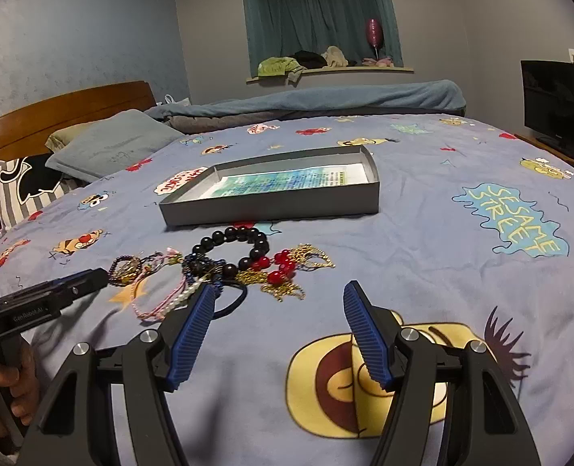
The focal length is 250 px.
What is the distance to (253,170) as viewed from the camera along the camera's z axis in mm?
462

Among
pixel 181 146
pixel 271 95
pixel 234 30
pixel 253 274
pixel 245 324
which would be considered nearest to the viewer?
pixel 245 324

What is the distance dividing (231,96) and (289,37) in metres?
1.066

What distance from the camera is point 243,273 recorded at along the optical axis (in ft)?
0.678

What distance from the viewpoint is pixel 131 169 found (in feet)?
2.370

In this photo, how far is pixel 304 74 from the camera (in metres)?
2.005

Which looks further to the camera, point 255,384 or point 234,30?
point 234,30

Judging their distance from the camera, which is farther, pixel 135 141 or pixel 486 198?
pixel 135 141

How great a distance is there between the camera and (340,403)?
0.349 feet

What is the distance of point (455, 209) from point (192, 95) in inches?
108.46

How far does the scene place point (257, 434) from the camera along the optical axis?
3.82 inches

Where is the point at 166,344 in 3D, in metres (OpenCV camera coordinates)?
(-0.038, 0.036, 0.067)

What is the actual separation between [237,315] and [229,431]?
3.32 inches

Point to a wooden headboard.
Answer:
(38,119)

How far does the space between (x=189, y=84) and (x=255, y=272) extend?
274.3 cm

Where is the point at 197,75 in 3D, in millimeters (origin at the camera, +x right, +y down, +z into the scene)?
(-925, -1660, 2106)

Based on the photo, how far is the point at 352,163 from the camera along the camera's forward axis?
1.370 feet

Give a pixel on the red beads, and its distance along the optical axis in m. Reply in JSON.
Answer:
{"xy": [283, 267], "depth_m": 0.194}

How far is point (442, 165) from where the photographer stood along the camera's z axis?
0.363 metres
